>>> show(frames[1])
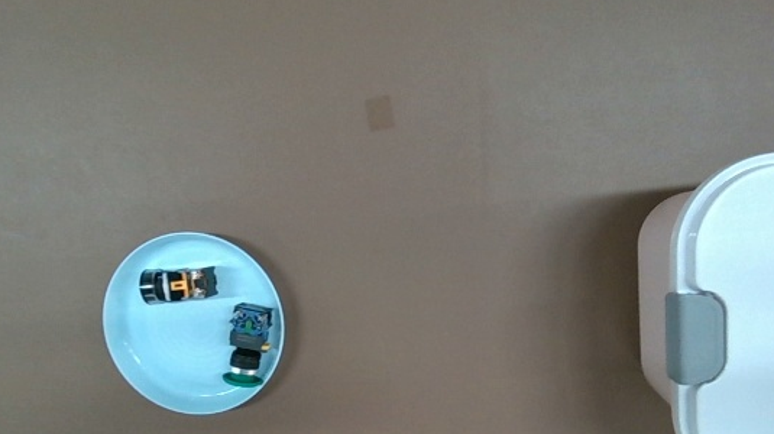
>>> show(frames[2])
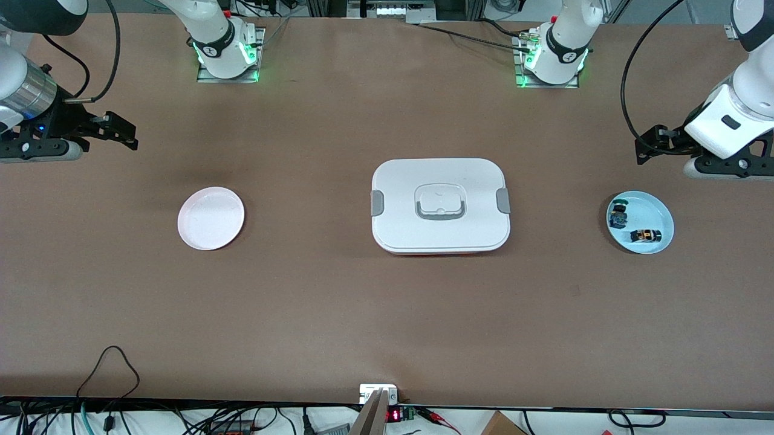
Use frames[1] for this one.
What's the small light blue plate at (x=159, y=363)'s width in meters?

Somewhere near 0.185 metres.

